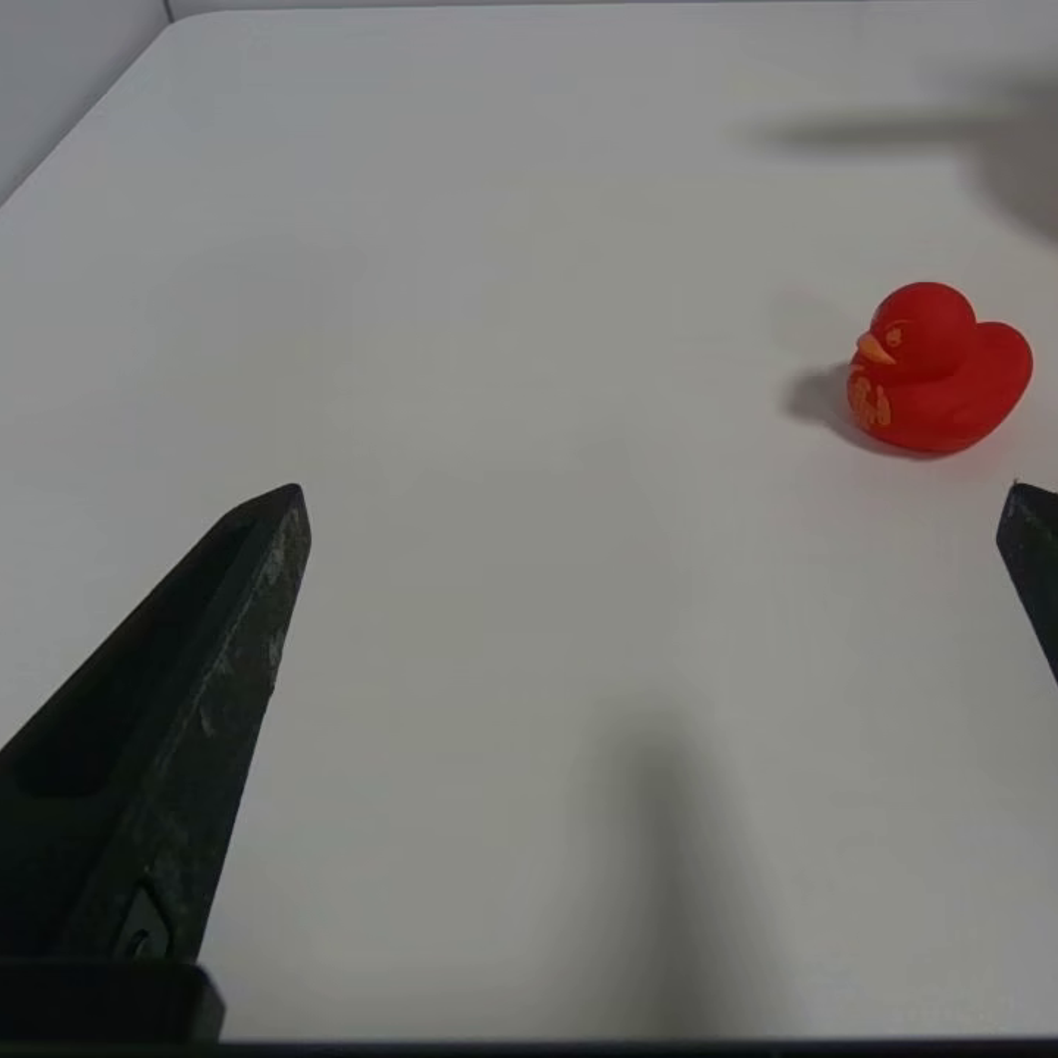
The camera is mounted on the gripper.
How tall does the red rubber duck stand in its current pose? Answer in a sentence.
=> It stands 0.032 metres high.
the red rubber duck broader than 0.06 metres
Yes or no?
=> No
